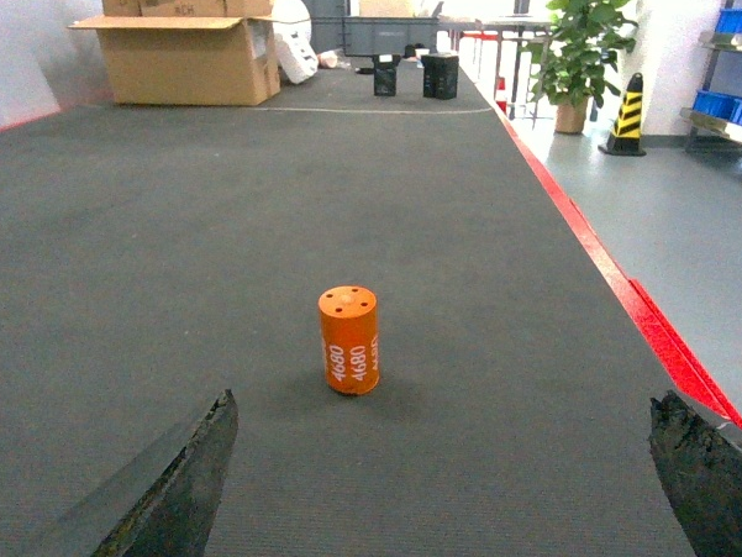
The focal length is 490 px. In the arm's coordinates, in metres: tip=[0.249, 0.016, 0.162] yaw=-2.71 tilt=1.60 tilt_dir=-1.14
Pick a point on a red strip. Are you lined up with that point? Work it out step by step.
Red strip: pixel (688, 372)
Going straight down, the gripper lands: below the image
Error right in the image ≈ 0.241 m
Error up in the image ≈ 0.256 m
Image right, in the arm's axes = (cos(yaw), sin(yaw)) = (cos(-2.71), sin(-2.71)) = (-0.908, -0.418)
Image up, in the arm's axes = (-sin(yaw), cos(yaw)) = (0.418, -0.908)
Move = error right × image right + error up × image up = 0.241 × (-0.908, -0.418) + 0.256 × (0.418, -0.908) = (-0.112, -0.333) m
New position = tip + move = (0.249, 0.016) + (-0.112, -0.333) = (0.137, -0.317) m
Distance to move = √((-0.112)² + (-0.333)²) = 0.351 m
Lined up (within 0.02 m)? 0.351 ≥ 0.02, so no
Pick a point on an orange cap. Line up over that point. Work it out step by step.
Orange cap: pixel (348, 306)
Going straight down, the gripper lands: below the image
Error right in the image ≈ -0.046 m
Error up in the image ≈ 0.233 m
Image right, in the arm's axes = (cos(yaw), sin(yaw)) = (cos(-2.71), sin(-2.71)) = (-0.908, -0.418)
Image up, in the arm's axes = (-sin(yaw), cos(yaw)) = (0.418, -0.908)
Move = error right × image right + error up × image up = -0.046 × (-0.908, -0.418) + 0.233 × (0.418, -0.908) = (0.139, -0.192) m
New position = tip + move = (0.249, 0.016) + (0.139, -0.192) = (0.388, -0.176) m
Distance to move = √(0.139² + (-0.192)²) = 0.237 m
Already lined up (within 0.02 m)? 0.237 ≥ 0.02, so no
